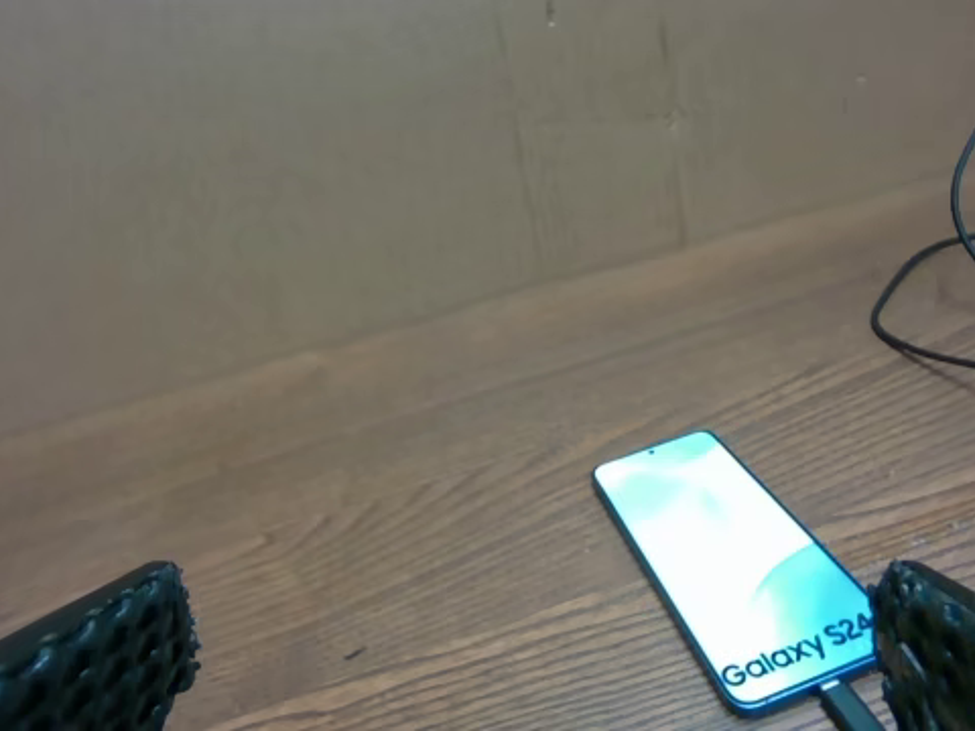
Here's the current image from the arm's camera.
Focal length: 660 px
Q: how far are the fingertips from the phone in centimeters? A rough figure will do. 22 centimetres.
